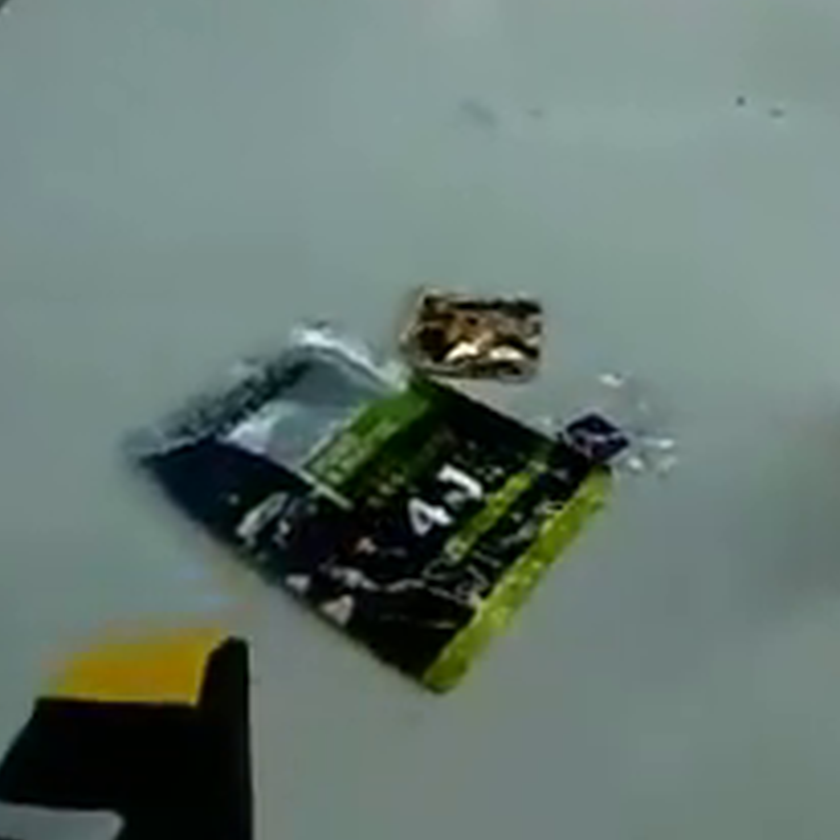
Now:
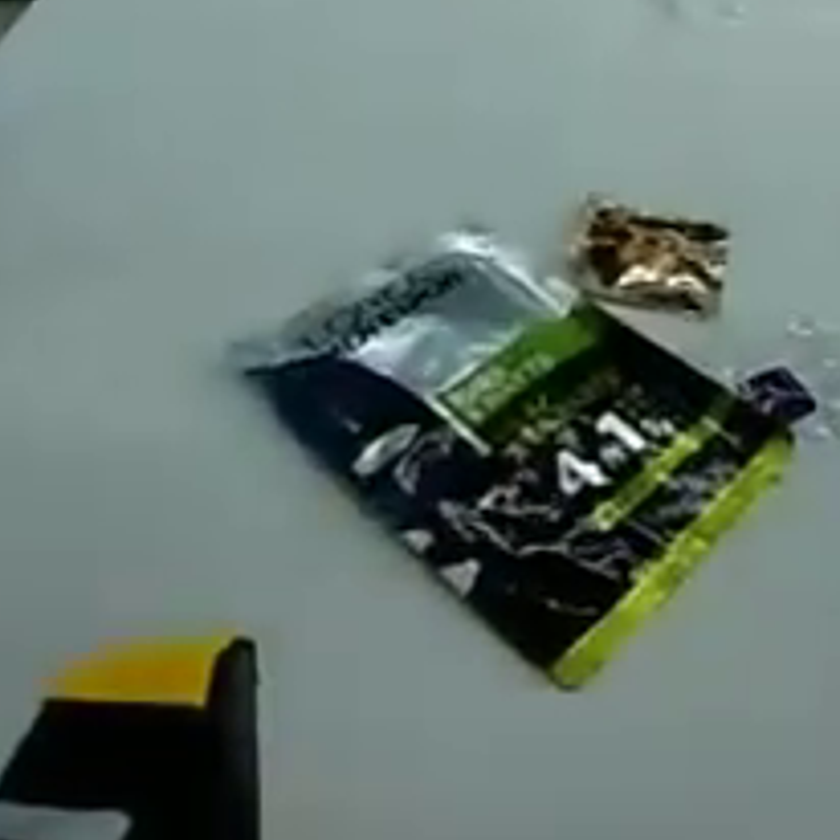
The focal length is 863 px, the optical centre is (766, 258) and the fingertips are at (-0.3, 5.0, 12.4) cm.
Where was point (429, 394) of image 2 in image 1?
[295, 464]
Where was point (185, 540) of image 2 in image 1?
[102, 604]
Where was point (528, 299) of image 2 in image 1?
[369, 380]
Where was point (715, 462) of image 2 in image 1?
[544, 498]
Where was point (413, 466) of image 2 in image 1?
[288, 526]
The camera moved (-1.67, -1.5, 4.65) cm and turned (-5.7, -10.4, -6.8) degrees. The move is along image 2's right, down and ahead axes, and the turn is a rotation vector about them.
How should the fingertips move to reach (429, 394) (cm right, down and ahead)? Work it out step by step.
Same point in image 1: (295, 464)
Lens distortion: too large to triangulate
Estimated depth ≈ 26.3 cm
Right of the camera ≈ -11.0 cm
Down from the camera ≈ 4.4 cm
Offset = (right, down, depth) - fingertips = (-11.0, 4.4, 26.3) - (-0.3, 5.0, 12.4) = (-10.7, -0.6, 13.9) cm
Between the fingers? no
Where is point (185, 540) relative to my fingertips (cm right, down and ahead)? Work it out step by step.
Same point in image 1: (102, 604)
Lens distortion: too large to triangulate
Estimated depth ≈ 19.5 cm
Right of the camera ≈ -16.6 cm
Down from the camera ≈ 8.0 cm
Offset = (right, down, depth) - fingertips = (-16.6, 8.0, 19.5) - (-0.3, 5.0, 12.4) = (-16.3, 3.0, 7.1) cm
Between the fingers? no
